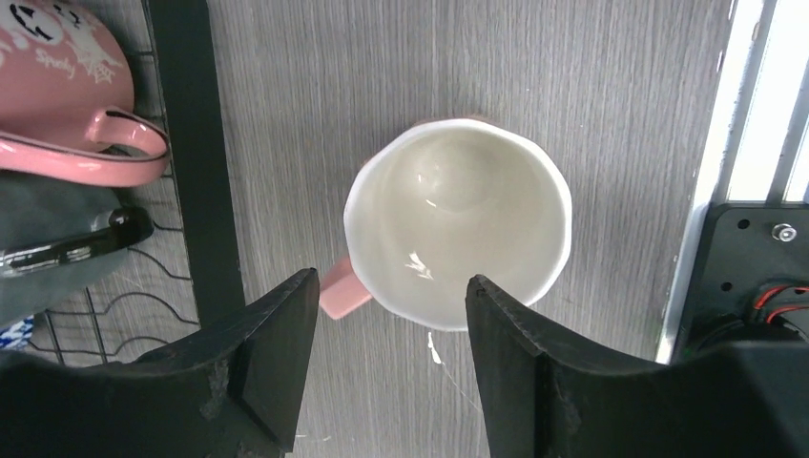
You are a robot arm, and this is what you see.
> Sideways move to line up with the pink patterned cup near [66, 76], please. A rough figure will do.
Left: 0.15 meters.
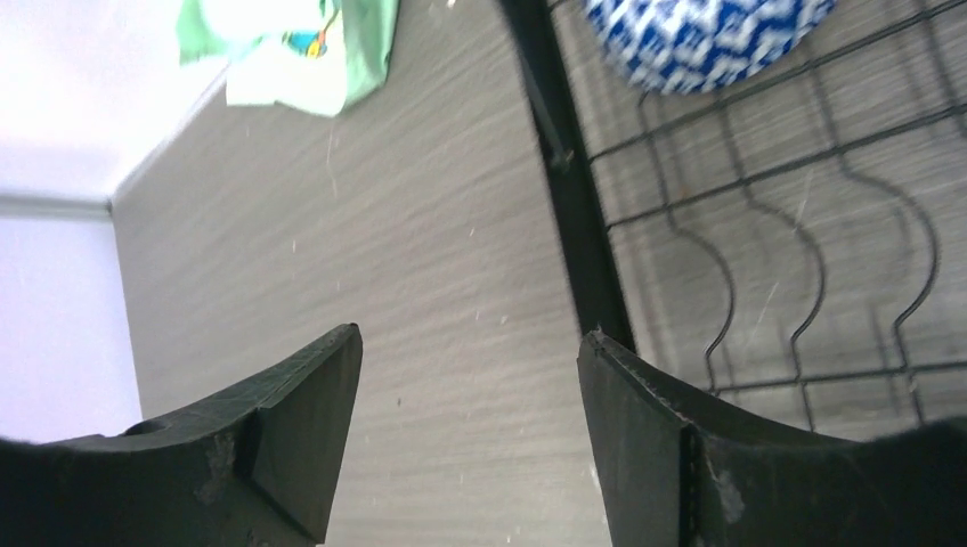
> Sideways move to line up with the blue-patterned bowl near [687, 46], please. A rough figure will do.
Right: 0.09 meters.
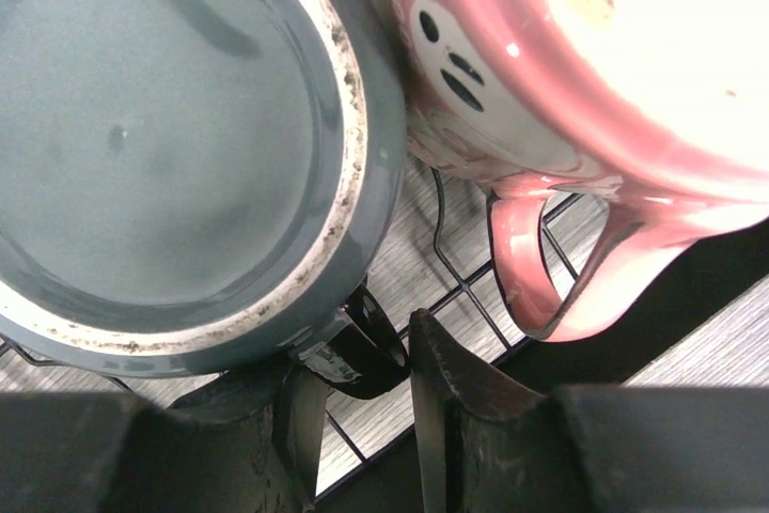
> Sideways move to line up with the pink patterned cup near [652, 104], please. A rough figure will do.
Right: 0.03 meters.
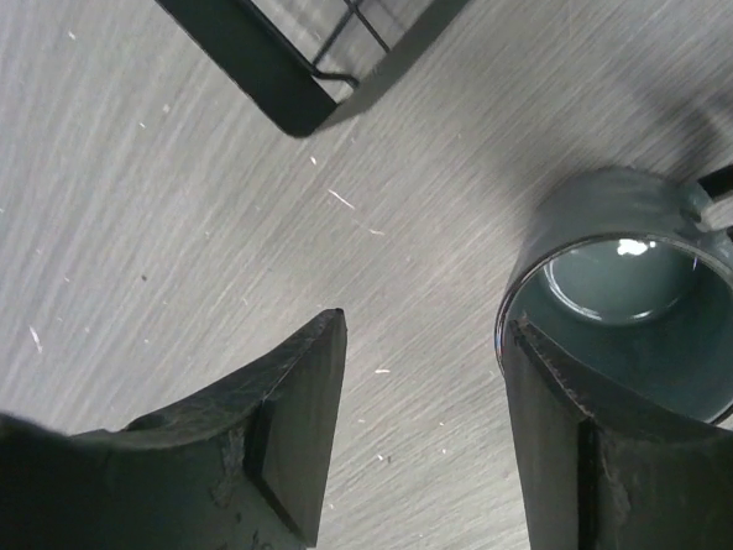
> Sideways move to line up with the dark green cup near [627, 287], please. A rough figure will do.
Right: 0.10 meters.
